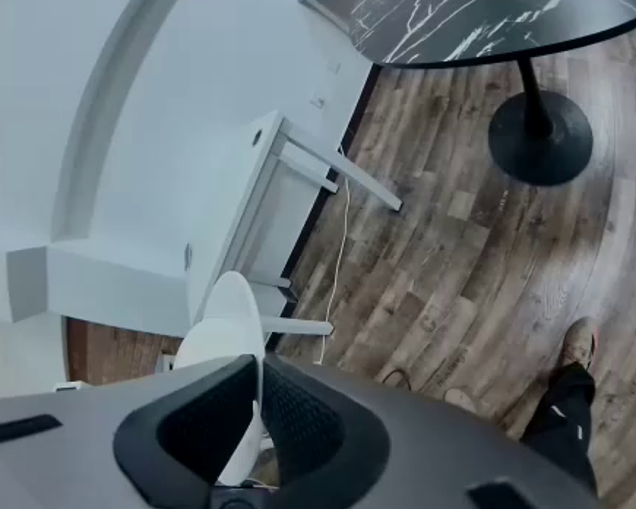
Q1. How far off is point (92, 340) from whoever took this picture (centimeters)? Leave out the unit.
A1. 100

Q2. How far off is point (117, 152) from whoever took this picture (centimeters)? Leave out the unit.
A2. 71

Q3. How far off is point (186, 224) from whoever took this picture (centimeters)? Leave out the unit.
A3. 108

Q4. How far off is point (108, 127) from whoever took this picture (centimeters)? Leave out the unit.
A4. 64

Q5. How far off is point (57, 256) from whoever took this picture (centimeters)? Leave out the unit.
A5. 68

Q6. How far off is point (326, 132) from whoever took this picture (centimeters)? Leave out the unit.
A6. 135

